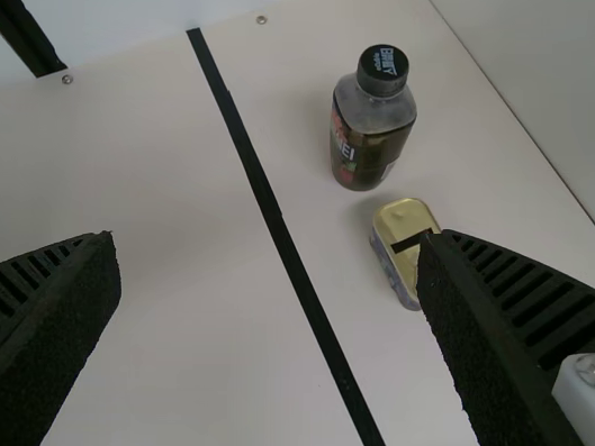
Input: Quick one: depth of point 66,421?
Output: 393 mm.
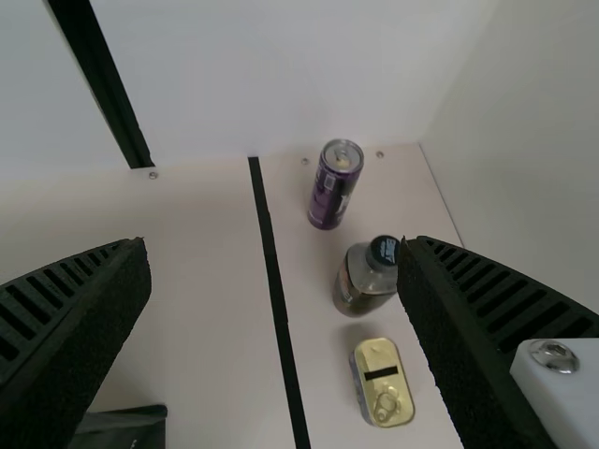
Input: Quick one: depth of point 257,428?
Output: 443 mm.
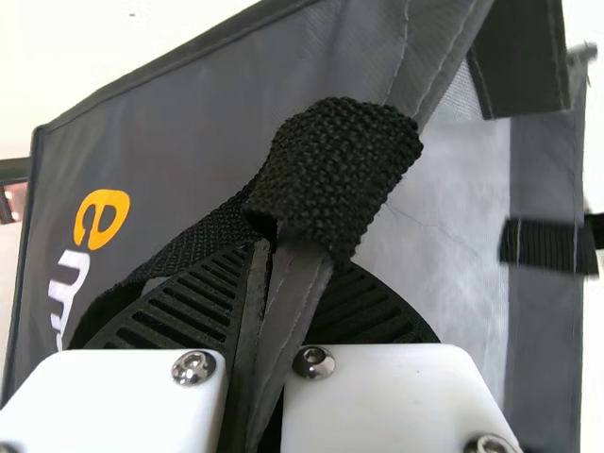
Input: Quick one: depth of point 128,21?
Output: 498 mm.
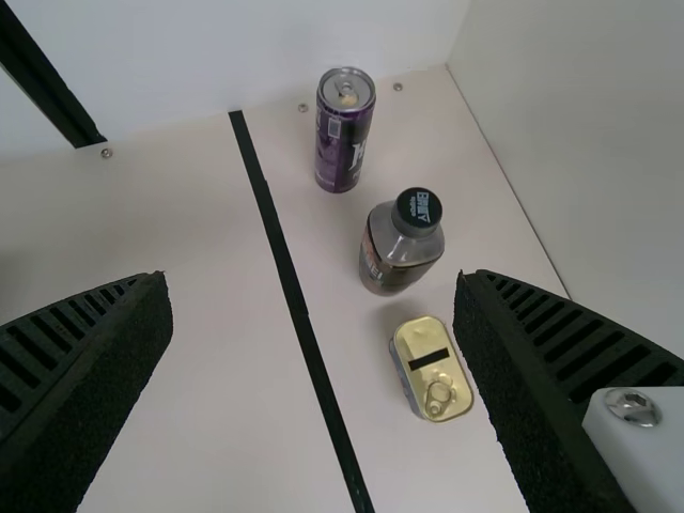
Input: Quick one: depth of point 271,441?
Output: 419 mm.
